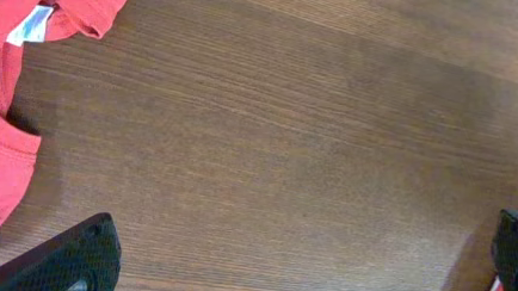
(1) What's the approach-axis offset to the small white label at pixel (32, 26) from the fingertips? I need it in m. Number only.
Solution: 0.225
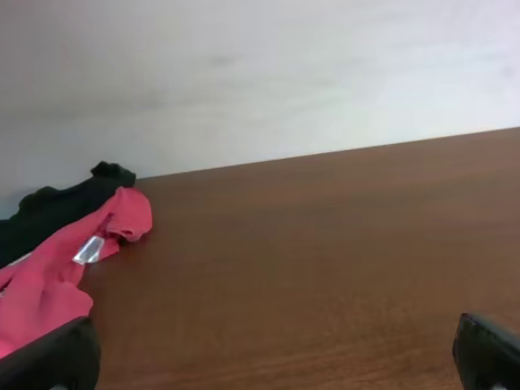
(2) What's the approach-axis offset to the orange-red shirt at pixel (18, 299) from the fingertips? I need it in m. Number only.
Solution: 0.161
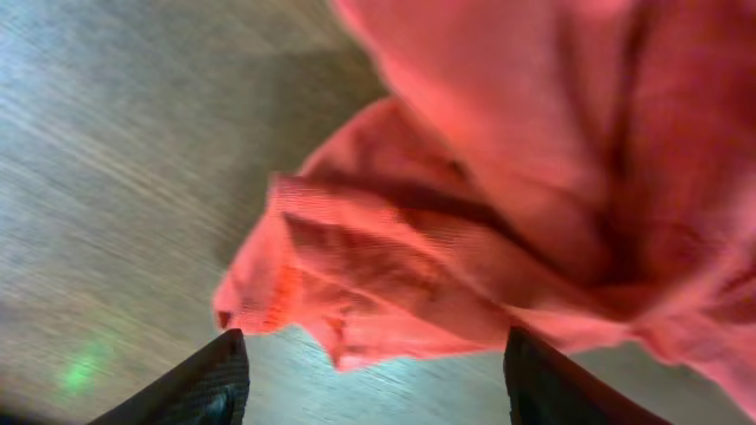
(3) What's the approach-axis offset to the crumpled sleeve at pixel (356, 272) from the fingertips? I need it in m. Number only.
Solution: 0.009
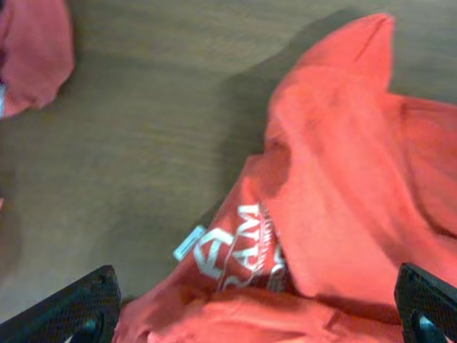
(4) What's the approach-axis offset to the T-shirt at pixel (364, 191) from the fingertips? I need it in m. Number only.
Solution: 0.167
